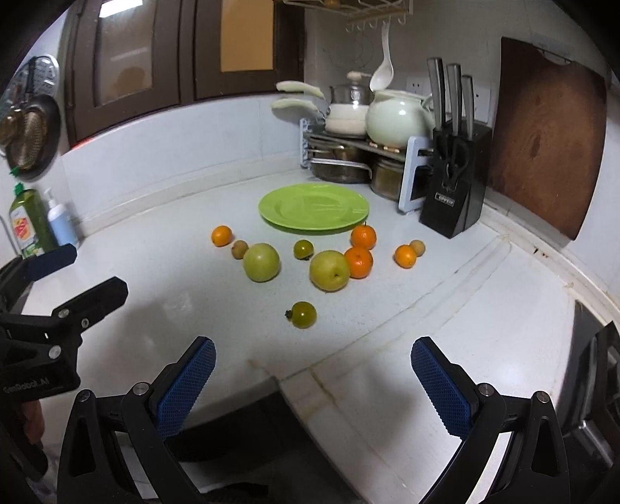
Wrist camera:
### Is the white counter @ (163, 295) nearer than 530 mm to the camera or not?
yes

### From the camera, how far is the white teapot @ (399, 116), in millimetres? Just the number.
384

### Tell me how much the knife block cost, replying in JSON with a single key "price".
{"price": "can't tell from the photo"}

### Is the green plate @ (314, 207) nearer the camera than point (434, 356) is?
no

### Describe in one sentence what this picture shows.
A white kitchen counter holds scattered green, orange and brown fruits near a green plate, with pots on a rack, a black knife block and a wooden board behind, and black gripper jaws in the foreground.

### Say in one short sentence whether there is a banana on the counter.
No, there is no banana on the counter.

